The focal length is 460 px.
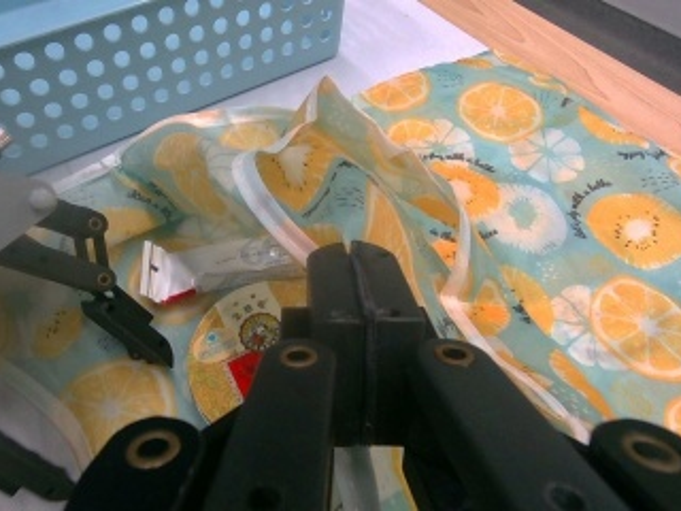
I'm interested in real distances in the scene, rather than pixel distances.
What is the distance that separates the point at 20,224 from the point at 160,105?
0.166 metres

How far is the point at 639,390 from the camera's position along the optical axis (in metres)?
0.210

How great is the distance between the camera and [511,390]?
0.065 meters

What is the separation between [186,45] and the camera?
0.848ft

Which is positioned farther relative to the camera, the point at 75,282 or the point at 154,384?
the point at 154,384

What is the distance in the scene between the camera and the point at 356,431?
8.1 centimetres

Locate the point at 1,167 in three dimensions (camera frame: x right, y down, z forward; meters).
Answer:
(-0.192, -0.050, 0.246)

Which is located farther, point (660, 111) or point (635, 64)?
point (635, 64)

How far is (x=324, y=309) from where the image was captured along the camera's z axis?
0.280ft

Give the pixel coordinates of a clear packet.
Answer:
(207, 265)

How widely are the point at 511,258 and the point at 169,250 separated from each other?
17.5 cm

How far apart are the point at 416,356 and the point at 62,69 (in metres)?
0.245

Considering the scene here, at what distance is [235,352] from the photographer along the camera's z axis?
187mm

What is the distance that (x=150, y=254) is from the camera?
0.220 metres

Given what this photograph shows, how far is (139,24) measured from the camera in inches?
9.15

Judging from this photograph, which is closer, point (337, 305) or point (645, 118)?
point (337, 305)

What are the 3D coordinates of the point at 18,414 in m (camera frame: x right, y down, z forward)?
(-0.140, 0.069, 0.189)
